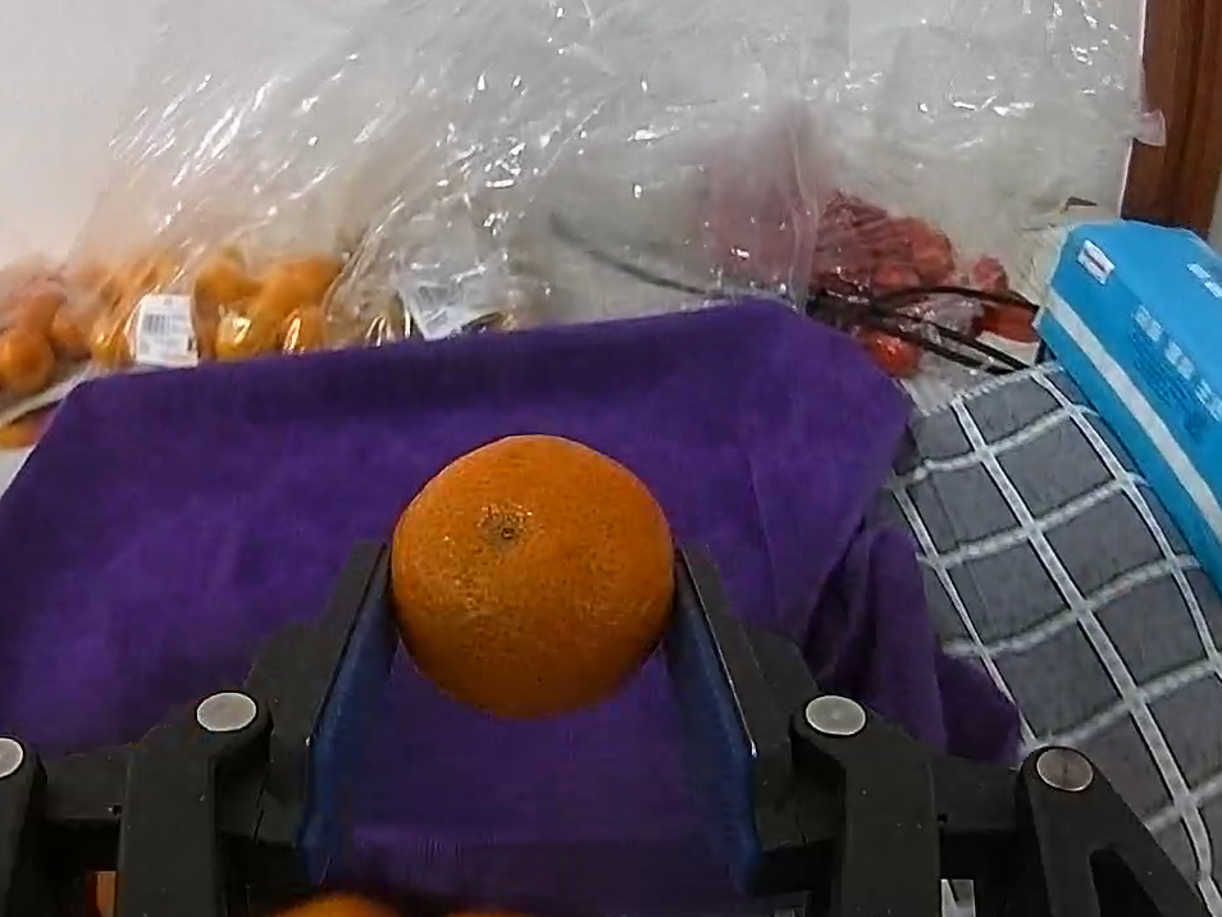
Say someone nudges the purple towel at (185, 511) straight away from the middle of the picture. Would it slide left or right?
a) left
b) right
a) left
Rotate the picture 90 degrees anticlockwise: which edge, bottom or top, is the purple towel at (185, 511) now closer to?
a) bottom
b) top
a) bottom
